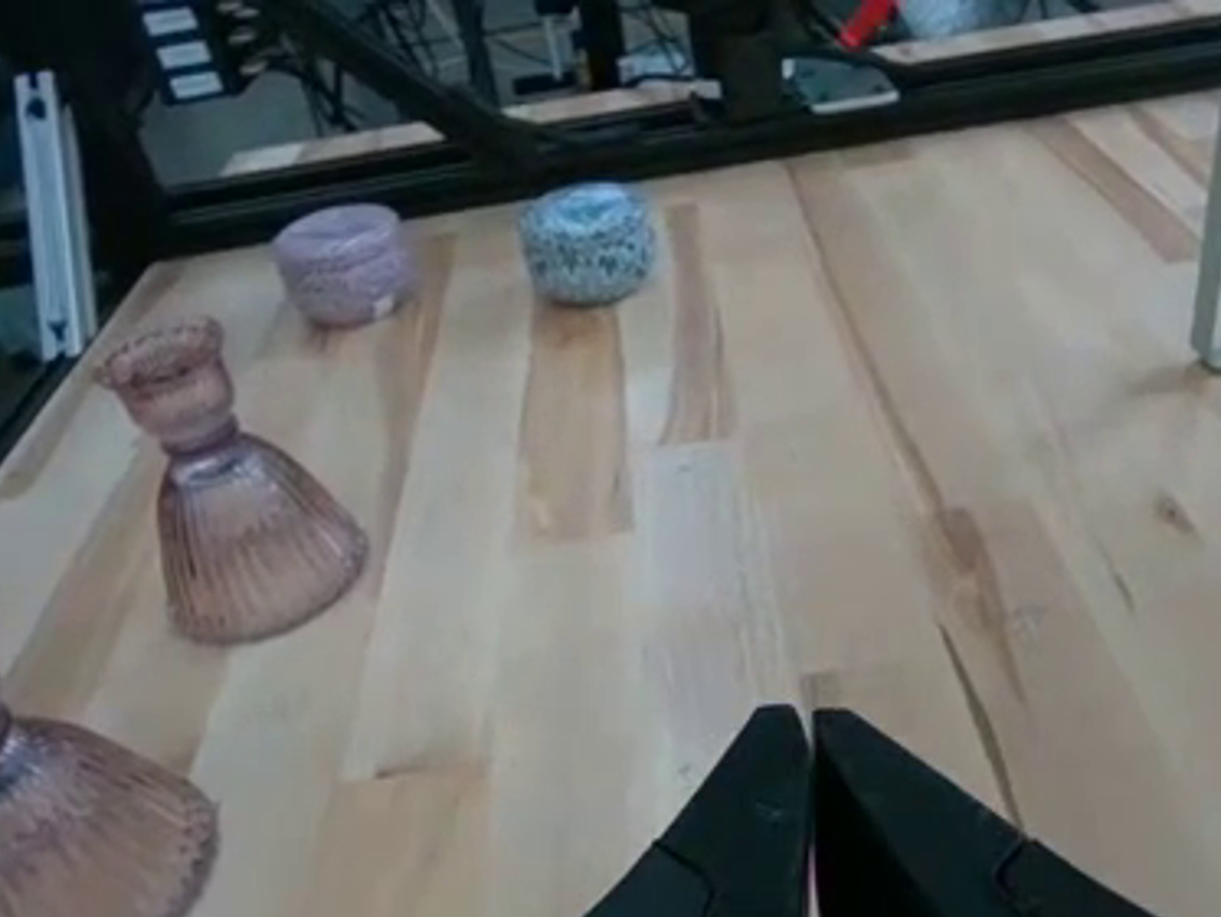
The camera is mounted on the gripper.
Should a centred tool travel towards or away from the left side of the frame to grab the pale patterned holder at pixel (57,833)?
towards
A crop window starts centred on the image; to move it farther from the pale patterned holder at pixel (57,833), should it slide left or right?
right
